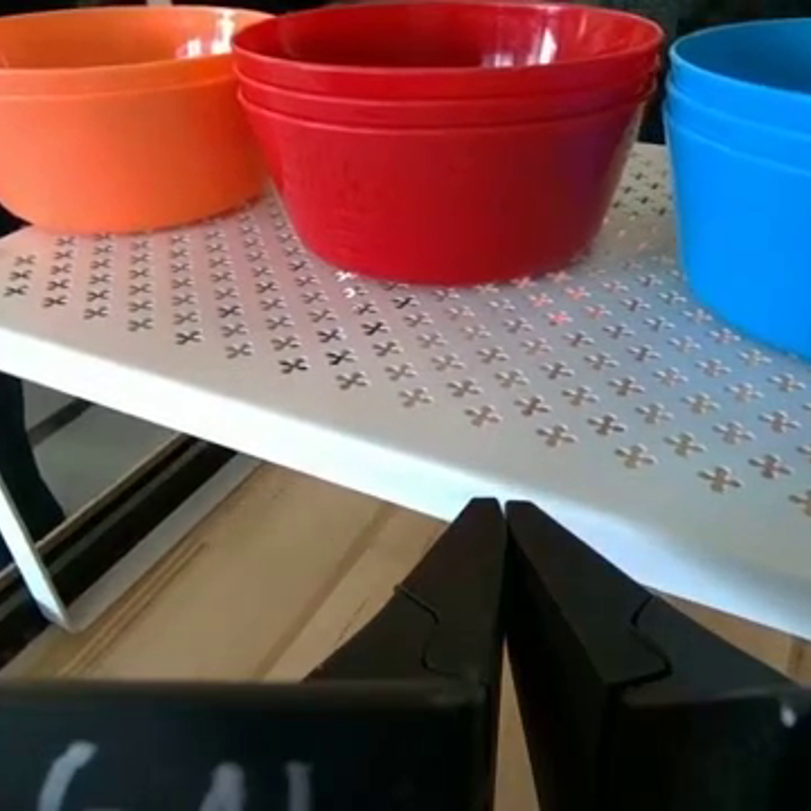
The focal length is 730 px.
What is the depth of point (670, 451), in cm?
14.8
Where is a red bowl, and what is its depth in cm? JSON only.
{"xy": [429, 206], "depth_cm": 18.6}
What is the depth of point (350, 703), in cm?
3.4
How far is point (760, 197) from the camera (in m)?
0.158
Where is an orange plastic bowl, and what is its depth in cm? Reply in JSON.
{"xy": [104, 161], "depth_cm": 22.1}
